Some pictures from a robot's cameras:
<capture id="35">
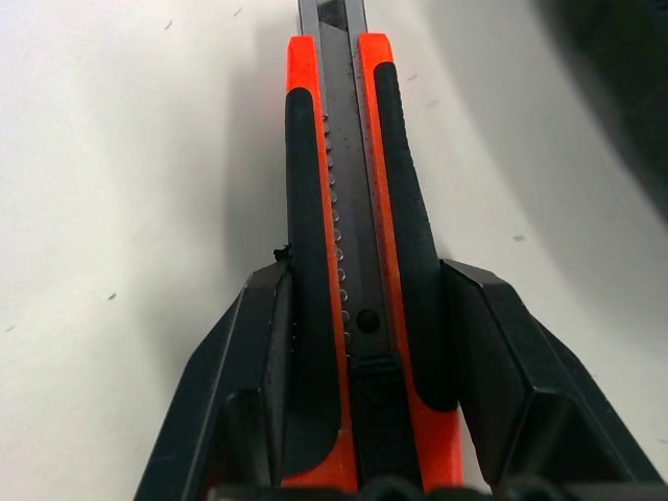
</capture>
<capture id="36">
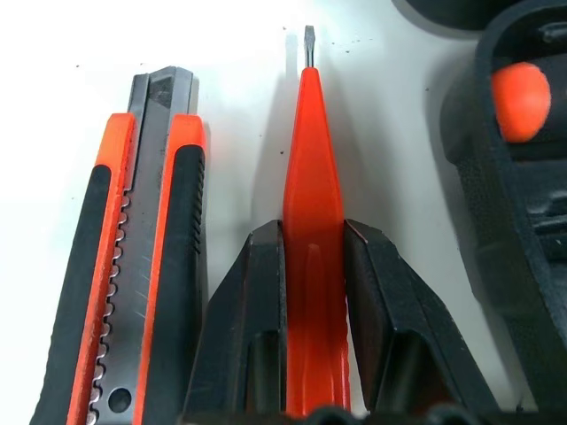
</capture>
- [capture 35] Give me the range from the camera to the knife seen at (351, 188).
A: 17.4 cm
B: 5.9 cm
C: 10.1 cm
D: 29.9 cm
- C
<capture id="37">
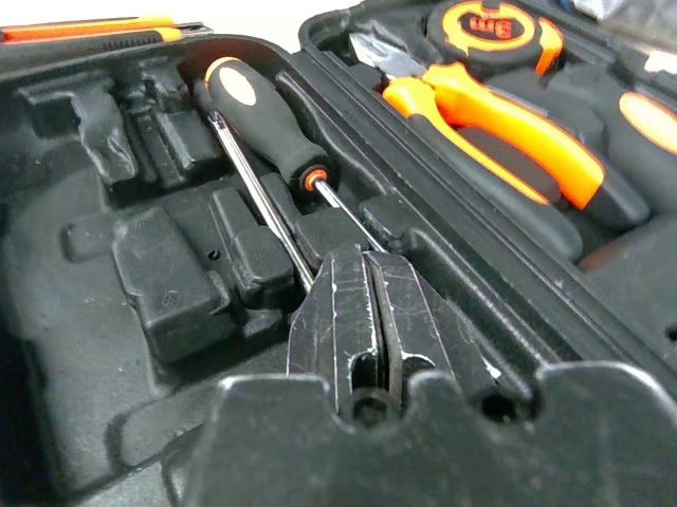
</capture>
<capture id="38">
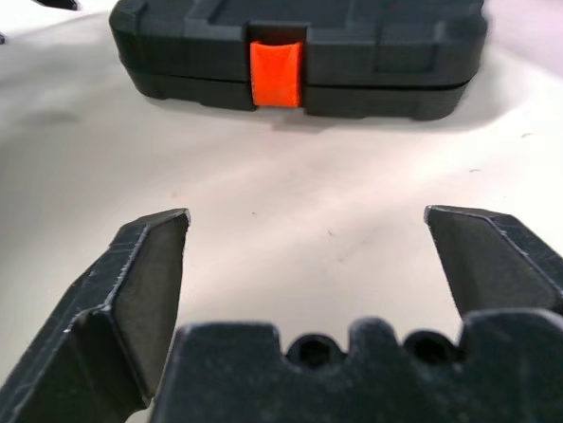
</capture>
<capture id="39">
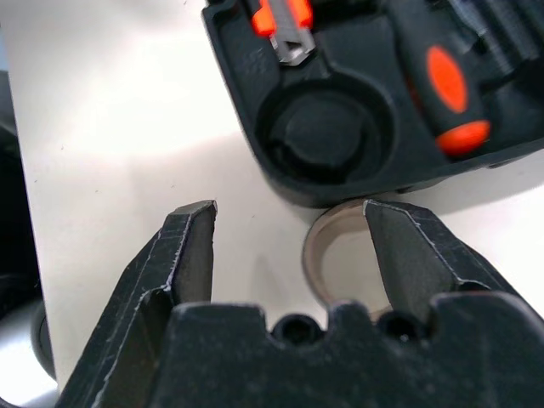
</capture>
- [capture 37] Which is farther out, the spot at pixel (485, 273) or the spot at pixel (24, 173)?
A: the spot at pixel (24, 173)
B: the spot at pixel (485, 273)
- A
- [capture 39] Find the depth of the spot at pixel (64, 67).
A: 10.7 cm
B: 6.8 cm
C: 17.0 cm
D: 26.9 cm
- C
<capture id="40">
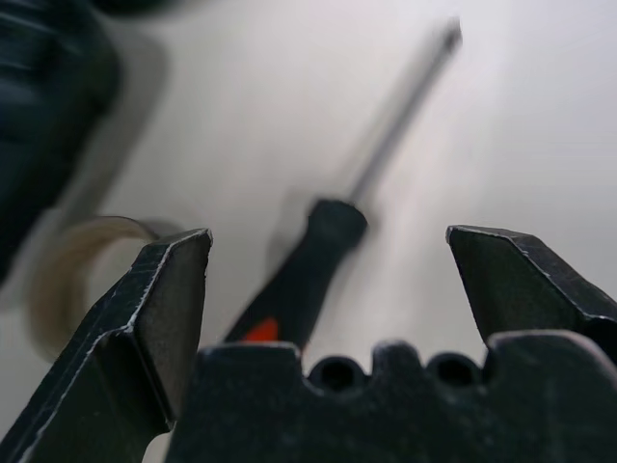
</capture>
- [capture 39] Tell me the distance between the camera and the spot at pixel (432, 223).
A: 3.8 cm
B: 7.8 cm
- B
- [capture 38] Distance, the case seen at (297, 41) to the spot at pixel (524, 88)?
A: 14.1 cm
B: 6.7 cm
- A
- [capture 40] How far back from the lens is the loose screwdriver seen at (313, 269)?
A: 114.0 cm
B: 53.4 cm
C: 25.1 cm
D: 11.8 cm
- D
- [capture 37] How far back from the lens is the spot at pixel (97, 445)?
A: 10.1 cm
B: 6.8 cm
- A
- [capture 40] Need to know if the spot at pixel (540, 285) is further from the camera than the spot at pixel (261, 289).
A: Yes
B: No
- B
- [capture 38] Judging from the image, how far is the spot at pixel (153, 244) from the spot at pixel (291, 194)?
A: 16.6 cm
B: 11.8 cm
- B
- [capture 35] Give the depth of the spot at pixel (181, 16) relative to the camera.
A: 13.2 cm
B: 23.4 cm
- A
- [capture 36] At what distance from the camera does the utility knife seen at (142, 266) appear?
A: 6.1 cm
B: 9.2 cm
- B
